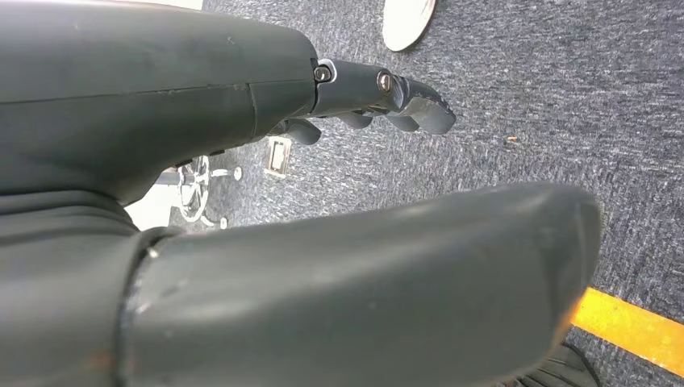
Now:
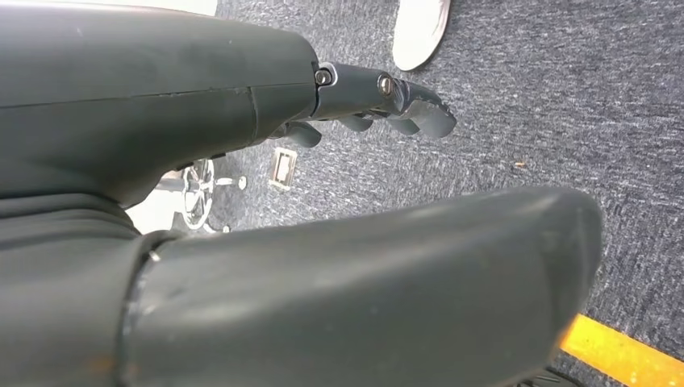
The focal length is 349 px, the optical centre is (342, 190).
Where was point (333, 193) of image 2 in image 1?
[329, 178]
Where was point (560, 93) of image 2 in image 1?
[550, 65]
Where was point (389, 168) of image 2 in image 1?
[383, 149]
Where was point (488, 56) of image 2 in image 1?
[478, 32]
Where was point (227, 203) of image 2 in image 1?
[224, 195]
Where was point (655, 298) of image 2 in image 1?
[647, 261]
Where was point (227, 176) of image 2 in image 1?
[222, 168]
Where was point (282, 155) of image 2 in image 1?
[276, 143]
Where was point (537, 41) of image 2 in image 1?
[526, 14]
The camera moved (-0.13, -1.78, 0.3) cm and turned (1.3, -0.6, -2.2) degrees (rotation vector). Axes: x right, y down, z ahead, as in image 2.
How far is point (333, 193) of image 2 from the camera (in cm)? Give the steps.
In image 1: (329, 178)
Lens distortion: small
Without the rotation = (329, 178) rotated by (-1.3, 0.6, 2.2) degrees = (333, 186)
Disparity in y = 186 - 193 = -7 px, too small to triangulate
Depth ~ 85.3 cm
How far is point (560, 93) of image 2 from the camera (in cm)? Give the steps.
In image 1: (550, 65)
Lens distortion: small
Without the rotation = (550, 65) rotated by (-1.3, 0.6, 2.2) degrees = (558, 81)
Disparity in y = 81 - 93 = -12 px
Pixels from centre = 81 - 190 = -109 px
Depth = (focal length * move down - pixels from centre * move ahead) / disparity = (349 * (-1.78) - (-109) * 0.3) / (-12) = (-621.22 - (-32.7)) / (-12) = -588.52 / (-12) = 49.0 cm
